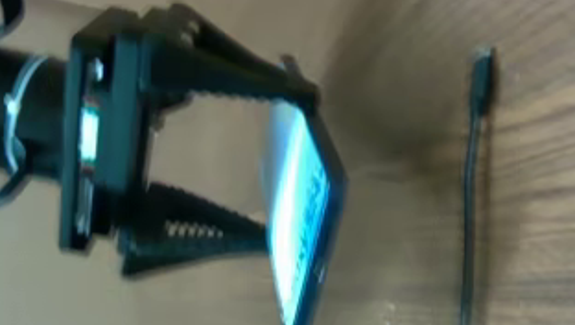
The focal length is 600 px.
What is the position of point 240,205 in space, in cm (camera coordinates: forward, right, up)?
(56.6, -4.4, -4.2)

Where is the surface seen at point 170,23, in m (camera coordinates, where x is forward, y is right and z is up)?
(0.251, -0.048, 0.057)

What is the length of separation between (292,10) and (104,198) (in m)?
0.278

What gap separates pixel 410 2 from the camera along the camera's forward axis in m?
0.340

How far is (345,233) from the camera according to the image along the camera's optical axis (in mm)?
377

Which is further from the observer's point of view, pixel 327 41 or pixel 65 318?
pixel 65 318

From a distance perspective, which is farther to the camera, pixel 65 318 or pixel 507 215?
pixel 65 318

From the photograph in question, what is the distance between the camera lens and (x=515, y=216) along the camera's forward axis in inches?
9.86

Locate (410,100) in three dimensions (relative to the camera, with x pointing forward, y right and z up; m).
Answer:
(0.329, 0.066, 0.033)

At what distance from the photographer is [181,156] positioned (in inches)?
31.77

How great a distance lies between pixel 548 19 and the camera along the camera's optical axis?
0.812ft

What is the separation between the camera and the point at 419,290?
30.3 centimetres

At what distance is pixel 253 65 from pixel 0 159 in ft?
0.379

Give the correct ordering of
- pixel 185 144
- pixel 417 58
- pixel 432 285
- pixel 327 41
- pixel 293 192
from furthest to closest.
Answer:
pixel 185 144 > pixel 327 41 > pixel 417 58 > pixel 432 285 > pixel 293 192

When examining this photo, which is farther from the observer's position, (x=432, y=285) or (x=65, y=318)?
(x=65, y=318)

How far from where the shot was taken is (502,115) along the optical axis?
0.264m

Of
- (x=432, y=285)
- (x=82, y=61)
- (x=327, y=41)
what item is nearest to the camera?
(x=82, y=61)

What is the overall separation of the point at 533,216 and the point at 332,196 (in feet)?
0.300

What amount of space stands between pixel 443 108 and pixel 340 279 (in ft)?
0.440

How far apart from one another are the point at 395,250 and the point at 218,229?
0.321 feet

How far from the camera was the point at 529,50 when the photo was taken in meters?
0.255

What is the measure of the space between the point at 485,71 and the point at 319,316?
7.99 inches

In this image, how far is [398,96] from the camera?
0.339 metres
